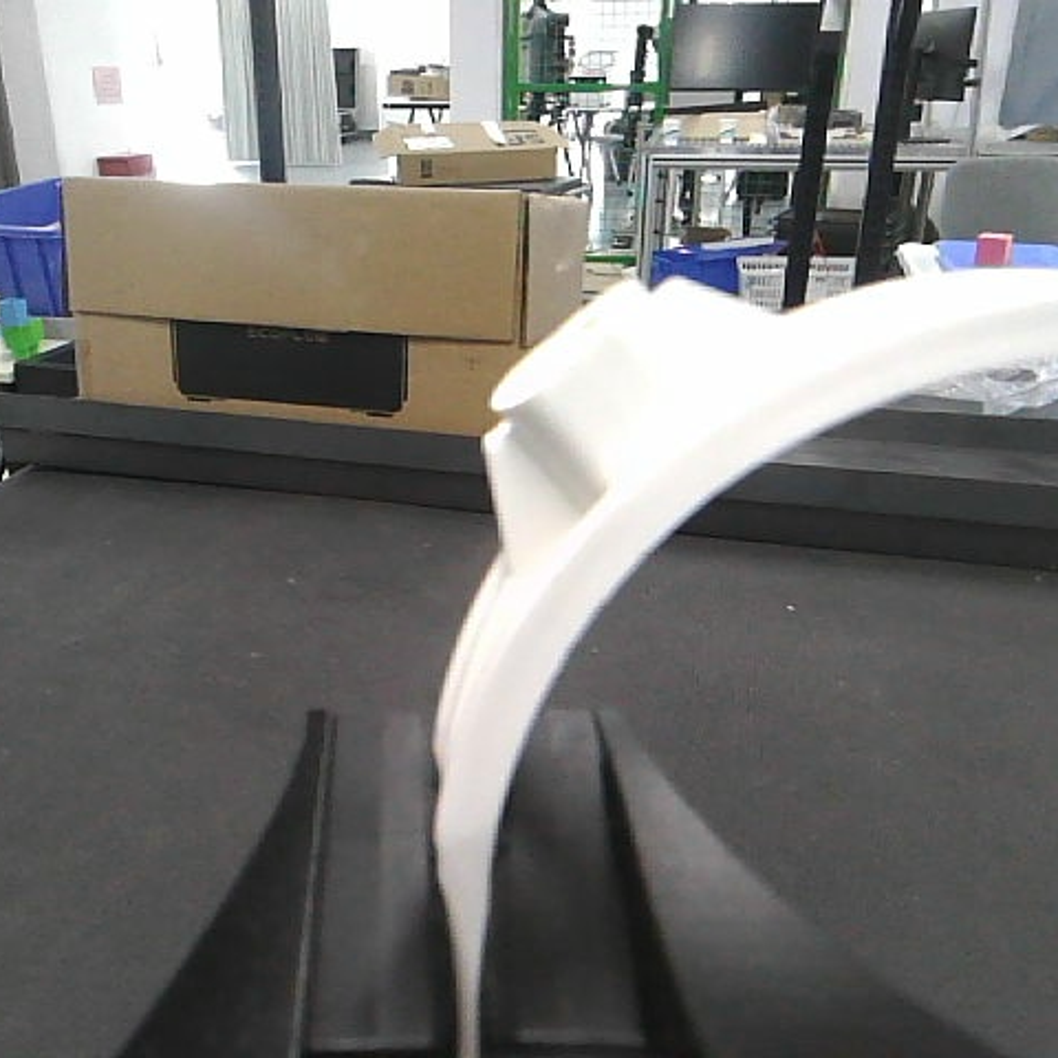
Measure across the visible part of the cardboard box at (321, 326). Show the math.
Actual span ≈ 21.3 cm
Endpoints: (319, 420), (326, 188)
Span in pixels = √((326 - 319)² + (420 - 188)²) = 232 px
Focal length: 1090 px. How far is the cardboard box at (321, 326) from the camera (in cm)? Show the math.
Distance from the camera = focal length · actual span / span in pixels = 1090 · 21.3 / 232 = 100.1 cm
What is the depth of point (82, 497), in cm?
106.9
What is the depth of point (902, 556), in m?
0.910
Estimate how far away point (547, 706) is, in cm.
72.7
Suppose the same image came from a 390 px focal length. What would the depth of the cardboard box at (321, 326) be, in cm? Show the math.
Distance from the camera = focal length · actual span / span in pixels = 390 · 21.3 / 232 = 35.8 cm
